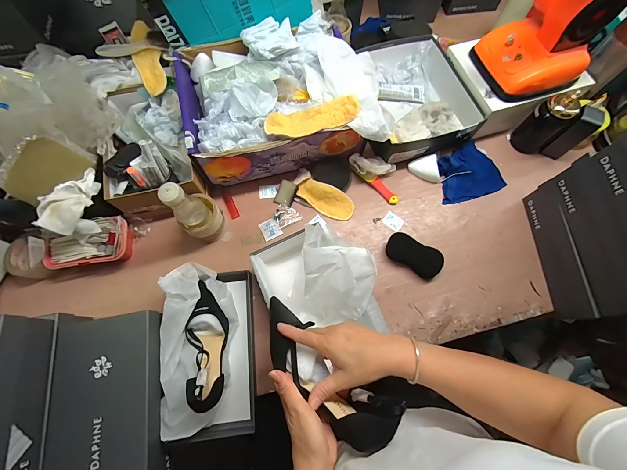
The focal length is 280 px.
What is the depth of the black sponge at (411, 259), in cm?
65.9
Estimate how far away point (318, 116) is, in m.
0.60
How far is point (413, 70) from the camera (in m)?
0.71
